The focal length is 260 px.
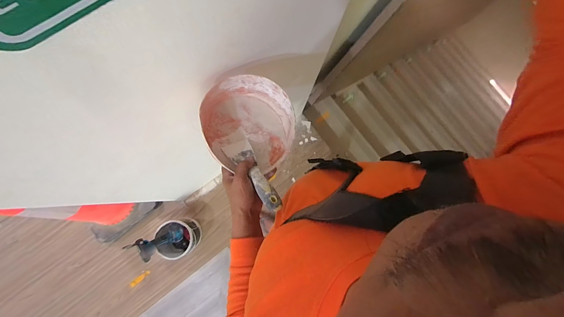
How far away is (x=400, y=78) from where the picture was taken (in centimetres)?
231.3

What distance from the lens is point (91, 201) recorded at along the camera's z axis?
89.7 cm

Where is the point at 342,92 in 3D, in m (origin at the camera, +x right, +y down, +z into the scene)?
(0.419, -0.463, 1.796)

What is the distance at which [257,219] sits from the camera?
50.2cm

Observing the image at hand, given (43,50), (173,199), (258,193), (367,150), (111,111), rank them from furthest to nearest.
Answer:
(367,150), (173,199), (111,111), (43,50), (258,193)

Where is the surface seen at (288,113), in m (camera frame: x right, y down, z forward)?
(0.014, -0.101, 0.576)

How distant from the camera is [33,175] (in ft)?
2.254

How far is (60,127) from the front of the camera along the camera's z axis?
79.4 centimetres

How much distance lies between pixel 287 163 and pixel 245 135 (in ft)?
2.926

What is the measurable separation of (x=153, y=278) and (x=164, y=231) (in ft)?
0.963

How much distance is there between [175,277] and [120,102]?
92.3cm

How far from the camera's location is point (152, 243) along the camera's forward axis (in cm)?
118.1

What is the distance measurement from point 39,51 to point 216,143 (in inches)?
24.66

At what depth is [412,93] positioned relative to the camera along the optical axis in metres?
2.334

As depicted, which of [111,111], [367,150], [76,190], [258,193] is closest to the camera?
[258,193]

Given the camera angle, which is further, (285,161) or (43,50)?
(285,161)

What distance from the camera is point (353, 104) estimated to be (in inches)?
74.69

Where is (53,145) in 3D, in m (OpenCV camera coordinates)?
(-0.678, -0.039, 0.765)

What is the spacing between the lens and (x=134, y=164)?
3.558 feet

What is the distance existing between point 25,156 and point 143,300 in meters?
1.001

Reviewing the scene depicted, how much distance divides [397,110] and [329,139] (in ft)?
2.450

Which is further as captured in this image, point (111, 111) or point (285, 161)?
point (285, 161)
